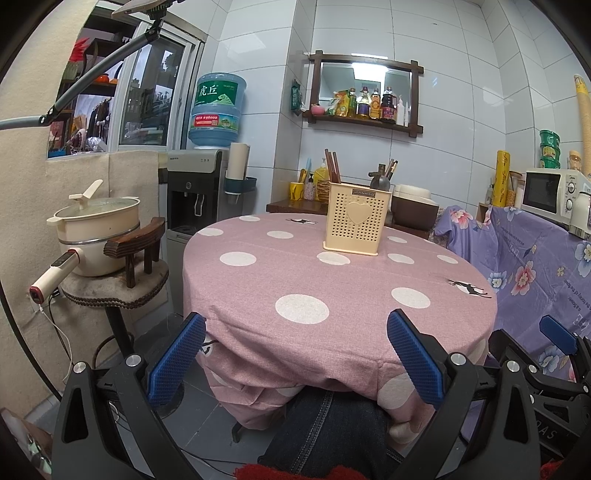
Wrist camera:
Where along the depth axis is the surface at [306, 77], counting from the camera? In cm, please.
Looks like 122.5 centimeters.
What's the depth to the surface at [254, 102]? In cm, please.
Estimated at 102.9 centimeters.
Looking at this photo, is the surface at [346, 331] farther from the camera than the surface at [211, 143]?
No
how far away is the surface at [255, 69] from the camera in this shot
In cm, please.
It's roughly 96.7 centimeters from the lens.
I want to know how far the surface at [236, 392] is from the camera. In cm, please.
Roughly 34.9 centimeters.
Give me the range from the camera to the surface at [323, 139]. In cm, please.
It's 136.8 centimeters away.
